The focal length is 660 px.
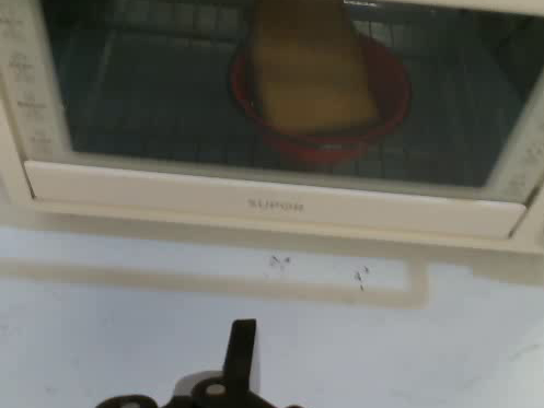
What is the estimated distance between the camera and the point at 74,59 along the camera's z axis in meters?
0.465

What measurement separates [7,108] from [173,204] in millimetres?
144

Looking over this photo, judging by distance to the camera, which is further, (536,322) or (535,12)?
(536,322)

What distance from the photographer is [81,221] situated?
0.586m

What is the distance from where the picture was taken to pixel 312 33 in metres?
0.449

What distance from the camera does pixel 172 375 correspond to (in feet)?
1.624

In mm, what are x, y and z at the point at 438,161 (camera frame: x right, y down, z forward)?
(129, -33, 514)

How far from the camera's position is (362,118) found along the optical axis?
0.497 m

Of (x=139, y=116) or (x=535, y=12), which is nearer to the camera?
(x=535, y=12)

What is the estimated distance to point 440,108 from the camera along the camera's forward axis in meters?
0.484

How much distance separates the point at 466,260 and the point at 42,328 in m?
0.362

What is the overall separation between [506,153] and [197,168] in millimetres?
238

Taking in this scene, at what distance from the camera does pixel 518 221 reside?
1.771 ft

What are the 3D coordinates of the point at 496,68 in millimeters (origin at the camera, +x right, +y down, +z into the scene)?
(153, -93, 455)

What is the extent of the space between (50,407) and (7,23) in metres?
0.263

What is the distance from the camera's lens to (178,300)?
0.540m

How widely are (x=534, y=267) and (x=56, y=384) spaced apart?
1.352ft

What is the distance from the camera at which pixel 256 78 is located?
1.575 feet

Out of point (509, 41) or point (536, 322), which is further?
point (536, 322)

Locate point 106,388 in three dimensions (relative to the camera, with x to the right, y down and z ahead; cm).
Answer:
(-12.1, 13.6, 48.5)

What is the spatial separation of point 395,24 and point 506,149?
135mm
